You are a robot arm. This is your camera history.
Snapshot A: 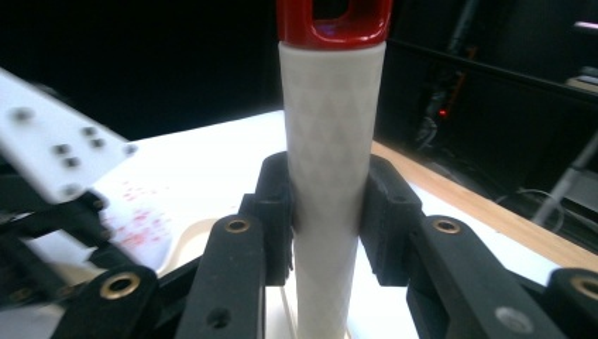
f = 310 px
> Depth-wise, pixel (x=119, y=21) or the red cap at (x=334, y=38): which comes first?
the red cap at (x=334, y=38)
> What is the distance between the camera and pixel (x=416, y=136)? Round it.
1.77 meters
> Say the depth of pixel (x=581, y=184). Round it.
1.24 meters
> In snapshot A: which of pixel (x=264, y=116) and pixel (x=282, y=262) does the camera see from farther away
pixel (x=264, y=116)
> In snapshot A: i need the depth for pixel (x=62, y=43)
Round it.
0.77 meters
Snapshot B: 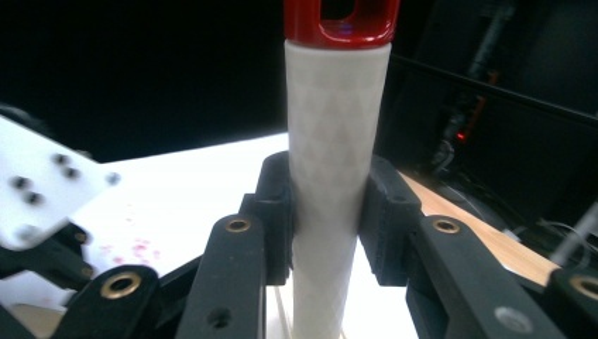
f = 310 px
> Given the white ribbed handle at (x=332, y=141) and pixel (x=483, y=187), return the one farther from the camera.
pixel (x=483, y=187)
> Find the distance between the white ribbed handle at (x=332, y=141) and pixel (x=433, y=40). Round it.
1.36 meters
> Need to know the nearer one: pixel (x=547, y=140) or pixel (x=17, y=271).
pixel (x=17, y=271)
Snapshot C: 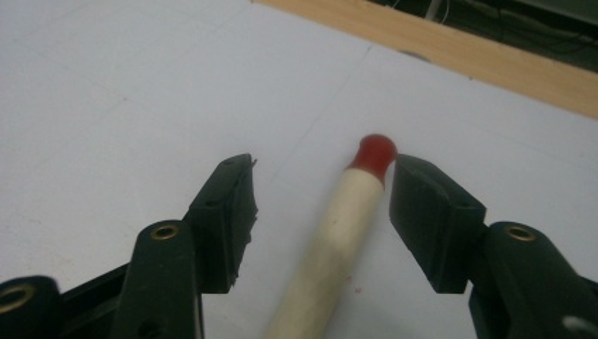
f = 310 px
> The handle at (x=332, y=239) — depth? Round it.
0.14 meters
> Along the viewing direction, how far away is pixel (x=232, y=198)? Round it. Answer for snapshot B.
0.36 meters
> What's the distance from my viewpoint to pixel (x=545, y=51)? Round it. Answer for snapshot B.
1.43 meters
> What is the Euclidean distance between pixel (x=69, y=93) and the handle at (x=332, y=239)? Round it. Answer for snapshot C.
0.20 meters
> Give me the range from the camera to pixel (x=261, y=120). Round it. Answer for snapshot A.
0.54 meters
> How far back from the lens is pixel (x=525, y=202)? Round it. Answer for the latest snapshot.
0.17 meters
